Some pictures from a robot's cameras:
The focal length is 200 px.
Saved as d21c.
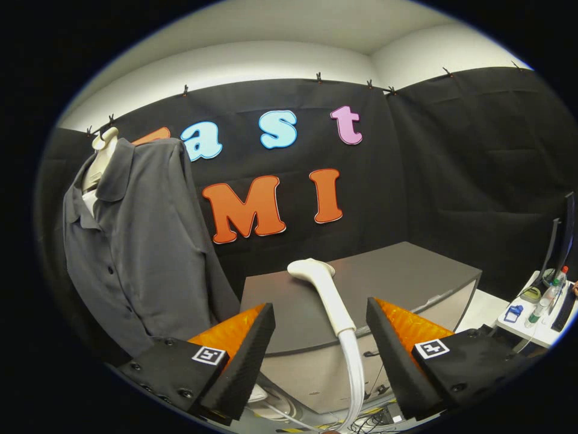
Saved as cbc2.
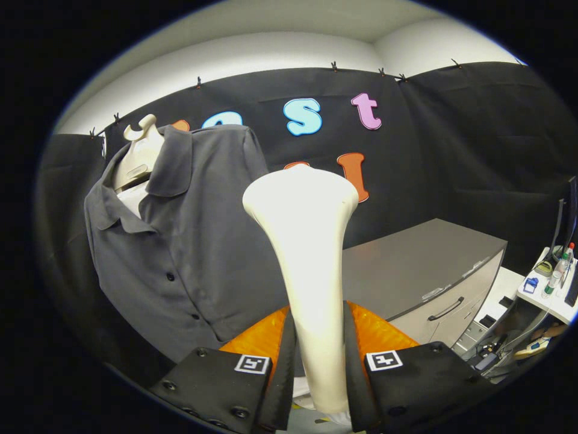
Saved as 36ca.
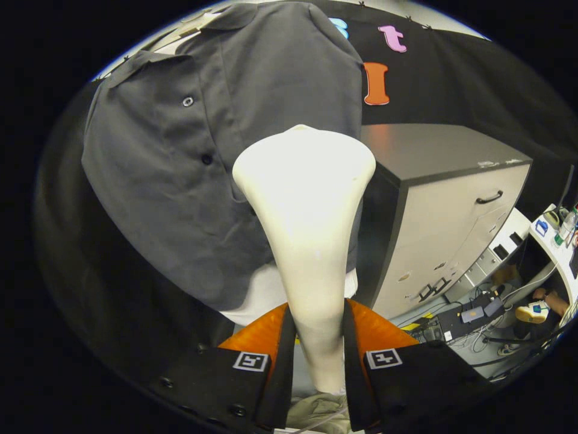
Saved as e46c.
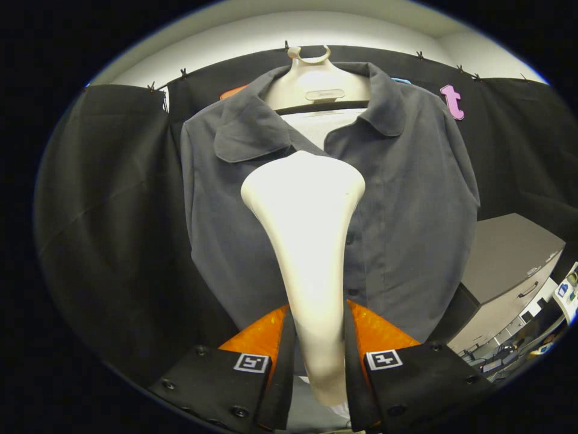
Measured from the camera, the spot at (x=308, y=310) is 10.9 cm away.
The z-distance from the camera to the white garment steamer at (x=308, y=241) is 11.6 cm.
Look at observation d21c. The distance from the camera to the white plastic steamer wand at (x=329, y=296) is 32.6 cm.
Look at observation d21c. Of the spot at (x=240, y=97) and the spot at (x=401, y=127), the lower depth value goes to the spot at (x=240, y=97).
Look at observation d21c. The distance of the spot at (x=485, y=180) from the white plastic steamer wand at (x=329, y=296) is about 109.3 cm.
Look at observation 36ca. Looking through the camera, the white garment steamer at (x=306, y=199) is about 11.4 cm away.
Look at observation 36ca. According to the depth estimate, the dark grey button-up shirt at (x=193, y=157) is 23.1 cm from the camera.
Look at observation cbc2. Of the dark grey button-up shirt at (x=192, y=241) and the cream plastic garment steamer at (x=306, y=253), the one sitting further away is the dark grey button-up shirt.
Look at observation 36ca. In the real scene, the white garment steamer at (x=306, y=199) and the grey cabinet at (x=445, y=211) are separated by 31.0 cm, point to point.
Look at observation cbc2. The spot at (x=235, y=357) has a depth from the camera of 6.3 cm.
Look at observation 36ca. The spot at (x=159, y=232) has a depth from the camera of 28.0 cm.
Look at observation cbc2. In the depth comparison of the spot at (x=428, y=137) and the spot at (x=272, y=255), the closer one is the spot at (x=272, y=255).
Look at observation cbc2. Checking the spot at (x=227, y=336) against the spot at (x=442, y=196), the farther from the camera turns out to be the spot at (x=442, y=196).
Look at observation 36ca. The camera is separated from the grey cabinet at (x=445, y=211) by 27.1 cm.
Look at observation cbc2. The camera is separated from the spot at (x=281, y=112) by 93.1 cm.
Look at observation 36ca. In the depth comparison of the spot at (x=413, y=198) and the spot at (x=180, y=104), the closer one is the spot at (x=180, y=104).
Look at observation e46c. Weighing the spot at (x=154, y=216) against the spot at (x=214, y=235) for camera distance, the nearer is the spot at (x=214, y=235).
